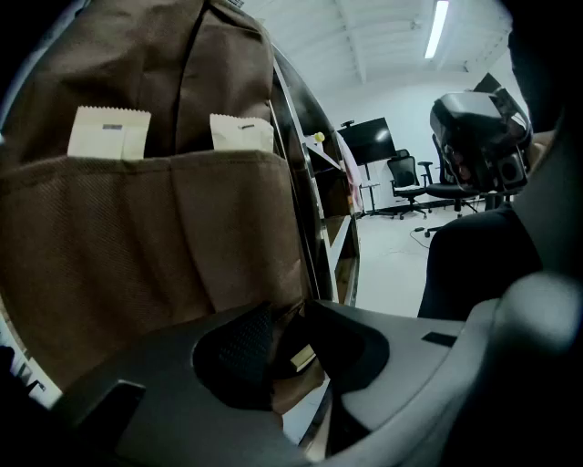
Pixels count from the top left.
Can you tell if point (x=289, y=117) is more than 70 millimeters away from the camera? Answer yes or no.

yes

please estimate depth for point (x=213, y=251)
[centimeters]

8.2 centimeters

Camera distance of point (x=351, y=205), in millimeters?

869 millimeters

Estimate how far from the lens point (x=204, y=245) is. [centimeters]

7.8 centimeters

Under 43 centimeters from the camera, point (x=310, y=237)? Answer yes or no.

yes

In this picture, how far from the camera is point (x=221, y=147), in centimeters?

8.1 centimeters

